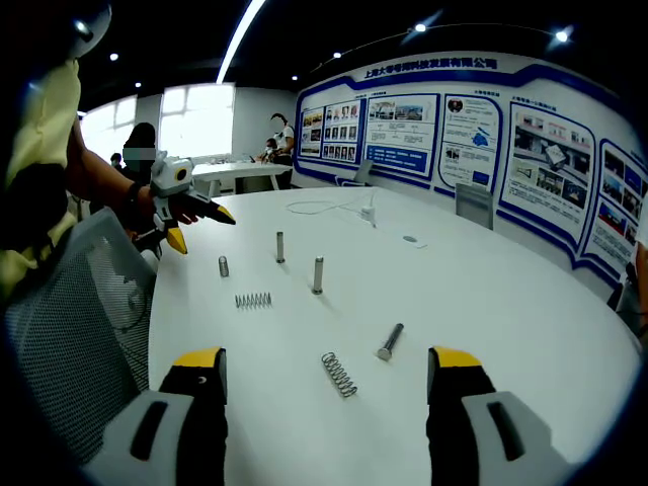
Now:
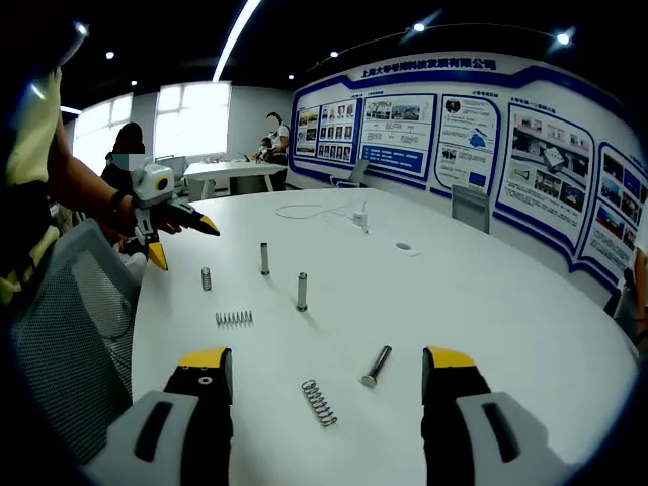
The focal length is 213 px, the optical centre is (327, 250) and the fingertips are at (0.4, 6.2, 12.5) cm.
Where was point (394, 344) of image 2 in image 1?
[405, 323]
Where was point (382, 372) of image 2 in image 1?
[395, 346]
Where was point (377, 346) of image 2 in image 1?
[389, 324]
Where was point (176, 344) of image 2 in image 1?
[195, 327]
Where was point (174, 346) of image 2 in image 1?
[193, 329]
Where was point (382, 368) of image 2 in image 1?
[395, 342]
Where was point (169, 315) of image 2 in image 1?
[187, 300]
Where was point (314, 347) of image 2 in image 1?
[331, 325]
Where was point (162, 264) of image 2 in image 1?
[182, 248]
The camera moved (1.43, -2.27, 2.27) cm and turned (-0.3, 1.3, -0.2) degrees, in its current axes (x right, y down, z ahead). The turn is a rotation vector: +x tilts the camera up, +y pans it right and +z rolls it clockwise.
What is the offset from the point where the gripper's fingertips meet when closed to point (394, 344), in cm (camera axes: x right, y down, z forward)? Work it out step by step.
Match in image 1: (405, 323)
Lens distortion: too large to triangulate
Depth by eye ≈ 24.9 cm
Right of the camera ≈ 8.7 cm
Down from the camera ≈ 12.3 cm
Offset = (right, down, depth) − fingertips = (8.7, 12.3, 24.9) − (0.4, 6.2, 12.5) = (8.3, 6.1, 12.4) cm
If I closed now, would that point be between the fingertips? no
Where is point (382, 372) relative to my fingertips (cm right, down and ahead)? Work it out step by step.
Match in image 1: (395, 346)
Lens distortion: too large to triangulate
Depth by eye ≈ 21.0 cm
Right of the camera ≈ 6.2 cm
Down from the camera ≈ 13.9 cm
Offset = (right, down, depth) − fingertips = (6.2, 13.9, 21.0) − (0.4, 6.2, 12.5) = (5.8, 7.7, 8.5) cm
If I closed now, would that point be between the fingertips? no
